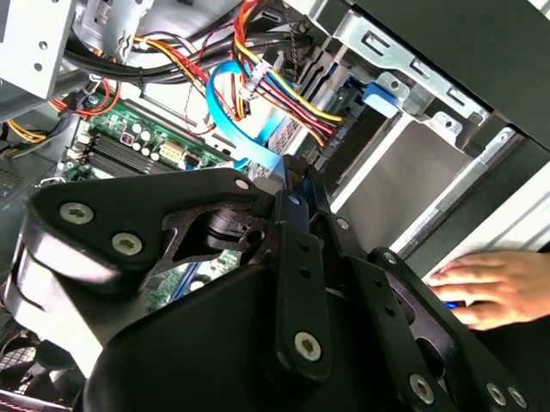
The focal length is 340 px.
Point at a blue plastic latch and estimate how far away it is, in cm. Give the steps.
Pixel: (376, 98)
Edge pixels: (365, 90), (398, 111)
Apparent span = √((398 - 365)² + (111 - 90)²) = 39 px
True span ≈ 1.8 cm
Depth = focal length · true span / apparent span = 340 · 1.8 / 39 = 15.7 cm
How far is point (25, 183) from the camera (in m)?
0.297
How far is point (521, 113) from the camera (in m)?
0.150
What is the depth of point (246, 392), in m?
0.059
